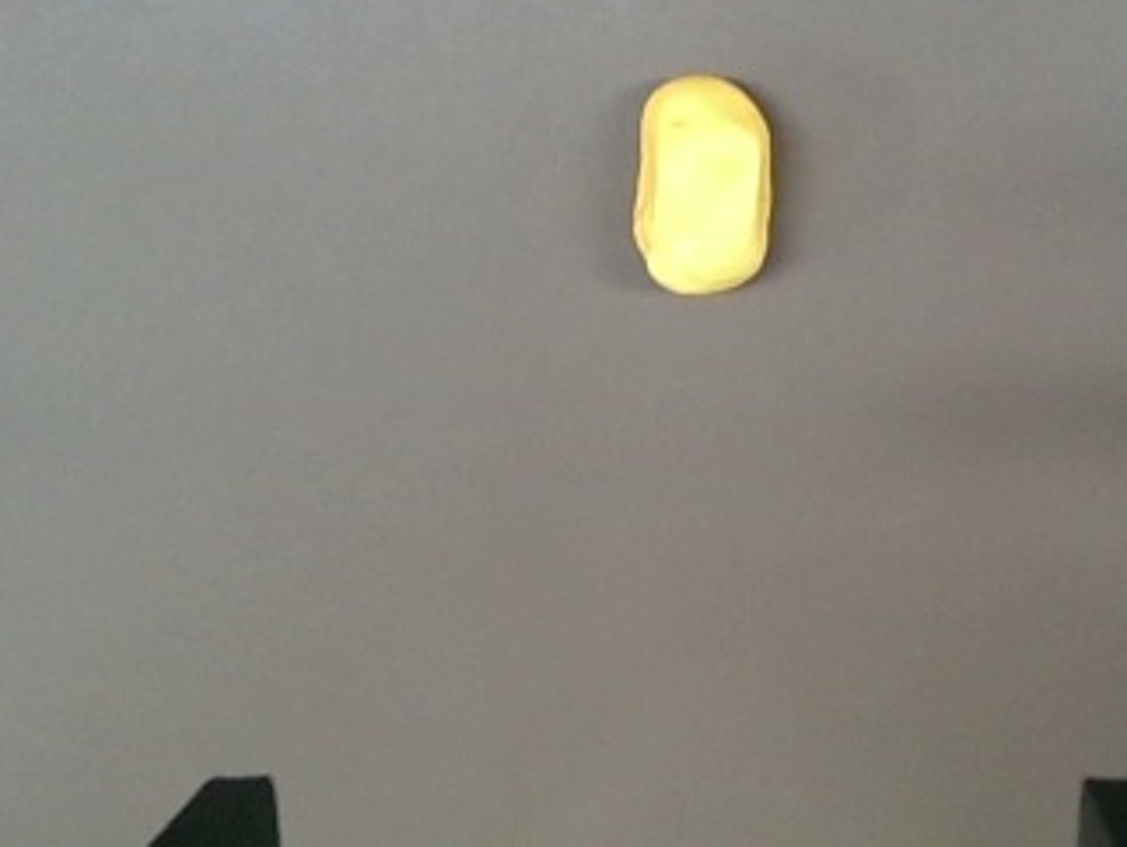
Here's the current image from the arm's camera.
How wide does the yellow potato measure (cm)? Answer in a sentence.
From the image, the width of the yellow potato is estimated at 5cm.
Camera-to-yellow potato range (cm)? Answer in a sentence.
The estimated depth of the yellow potato from the camera is 55cm.
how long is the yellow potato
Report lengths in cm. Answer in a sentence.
Measured along its longest side, the yellow potato is about 9cm.
